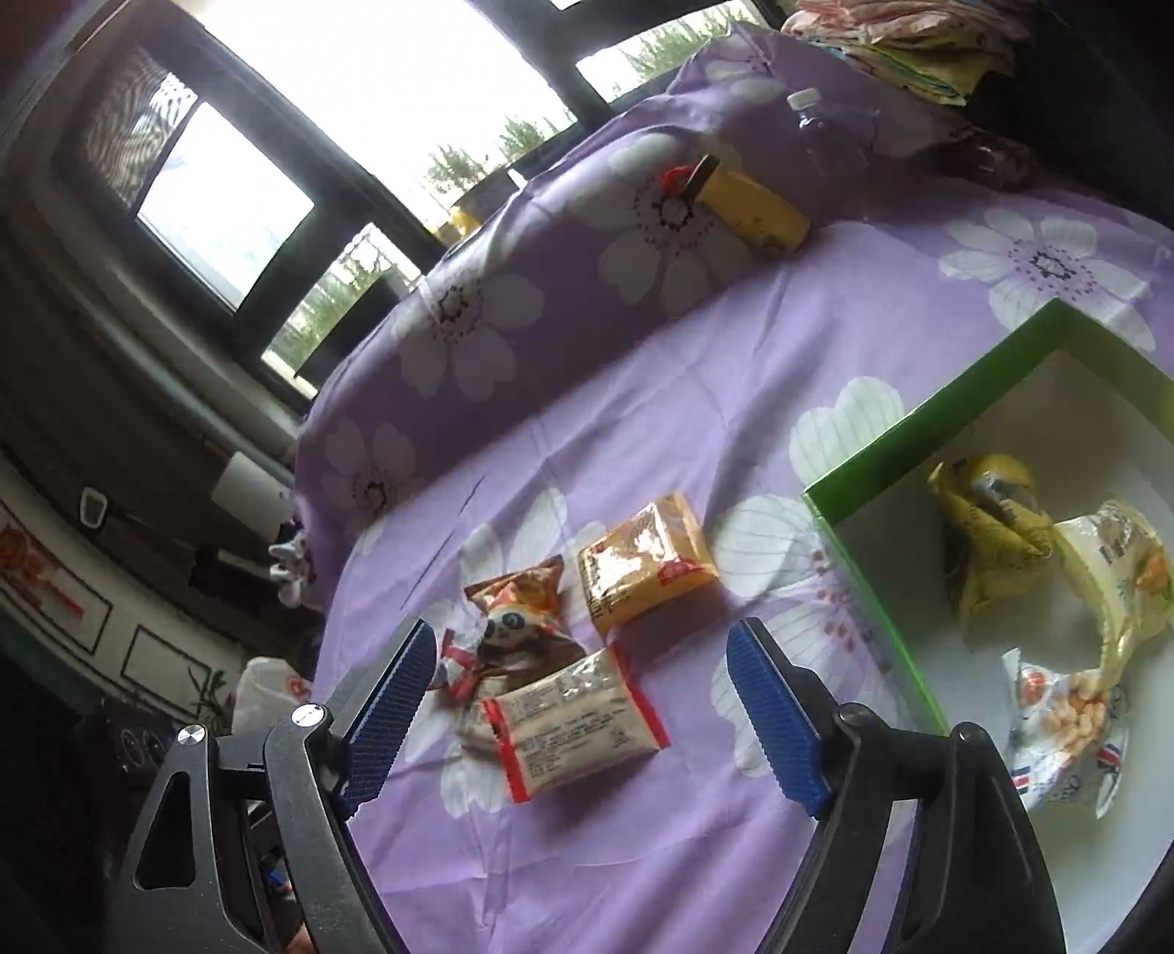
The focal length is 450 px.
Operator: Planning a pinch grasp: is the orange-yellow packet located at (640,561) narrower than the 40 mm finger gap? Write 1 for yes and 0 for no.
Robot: 0
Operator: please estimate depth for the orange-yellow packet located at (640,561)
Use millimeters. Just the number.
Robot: 268
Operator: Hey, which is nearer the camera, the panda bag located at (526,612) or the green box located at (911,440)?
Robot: green box
